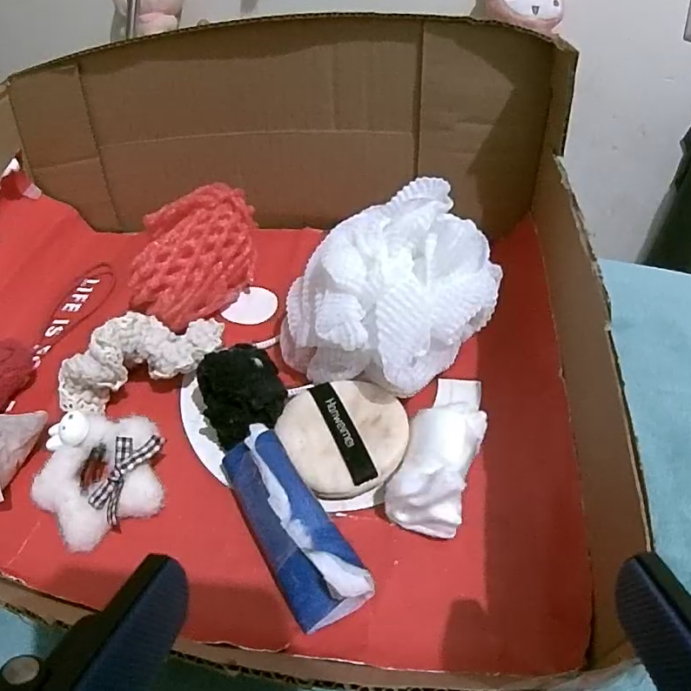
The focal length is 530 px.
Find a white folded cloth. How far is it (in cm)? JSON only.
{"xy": [439, 470], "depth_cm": 18.5}
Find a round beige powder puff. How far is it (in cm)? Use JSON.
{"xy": [343, 444], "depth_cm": 20.2}
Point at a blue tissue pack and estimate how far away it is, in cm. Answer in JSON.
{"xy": [299, 544], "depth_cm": 16.8}
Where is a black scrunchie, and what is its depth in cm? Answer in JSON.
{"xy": [238, 392], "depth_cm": 19.6}
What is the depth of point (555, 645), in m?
0.154
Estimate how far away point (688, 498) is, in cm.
20.7
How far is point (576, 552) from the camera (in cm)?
16.2
